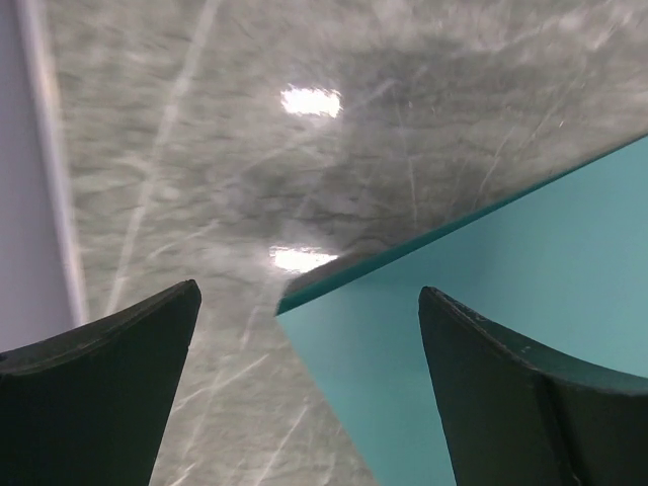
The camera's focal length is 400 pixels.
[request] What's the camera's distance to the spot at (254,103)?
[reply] 18 centimetres
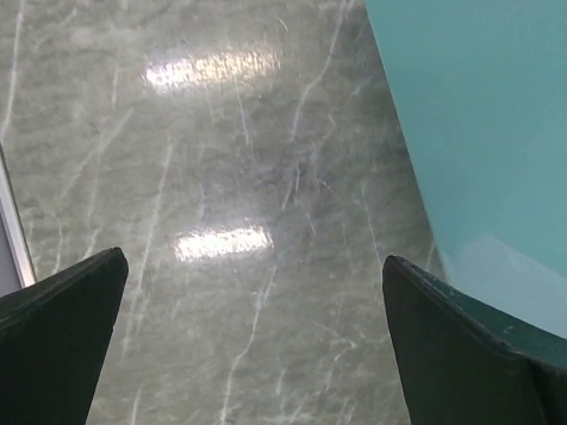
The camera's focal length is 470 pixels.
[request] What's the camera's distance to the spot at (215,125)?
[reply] 36 centimetres
